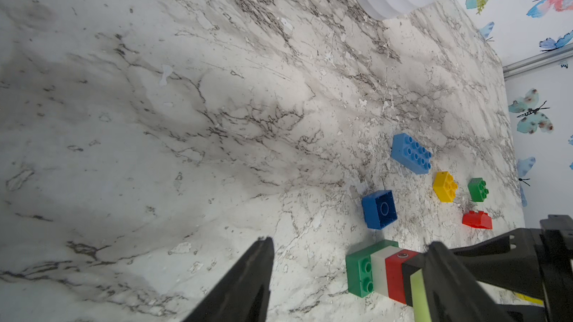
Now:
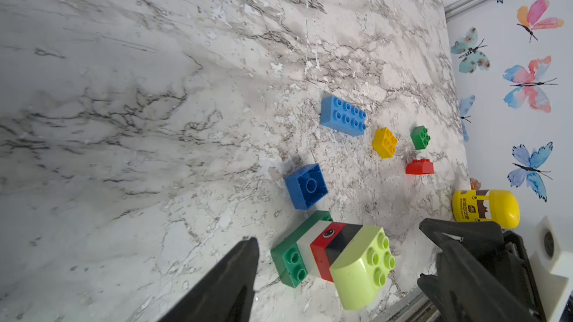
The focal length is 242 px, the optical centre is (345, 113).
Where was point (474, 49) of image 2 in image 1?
[535, 110]
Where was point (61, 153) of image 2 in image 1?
[232, 142]
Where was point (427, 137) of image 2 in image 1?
[485, 191]
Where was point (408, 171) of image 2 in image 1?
[464, 221]
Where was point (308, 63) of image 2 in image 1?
[386, 103]
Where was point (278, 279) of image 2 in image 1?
[348, 290]
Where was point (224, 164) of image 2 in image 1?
[320, 174]
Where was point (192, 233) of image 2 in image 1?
[294, 225]
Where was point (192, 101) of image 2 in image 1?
[306, 120]
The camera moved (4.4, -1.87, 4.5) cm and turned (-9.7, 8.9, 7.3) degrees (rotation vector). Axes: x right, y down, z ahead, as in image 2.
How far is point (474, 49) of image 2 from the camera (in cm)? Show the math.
In image 1: (535, 110)
Lens distortion: small
Without the rotation = (535, 110) rotated by (9.7, -8.9, -7.3) degrees = (480, 51)
Parallax in x = 480 − 474 = 6 px, too small to triangulate
Depth by eye ≈ 80.9 cm
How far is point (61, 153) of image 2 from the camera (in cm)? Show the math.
In image 1: (232, 142)
Lens distortion: small
Without the rotation = (232, 142) rotated by (9.7, -8.9, -7.3) degrees = (186, 119)
Parallax in x = 186 − 61 = 125 px
Pixels from centre = 186 − 345 = -159 px
Depth = (focal length × move right − pixels from centre × move ahead) ÷ parallax = (242 × 4.4 − (-159) × 4.5) ÷ 125 = (1064.8 − (-715.5)) ÷ 125 = 1780.3 ÷ 125 = 14.2 cm
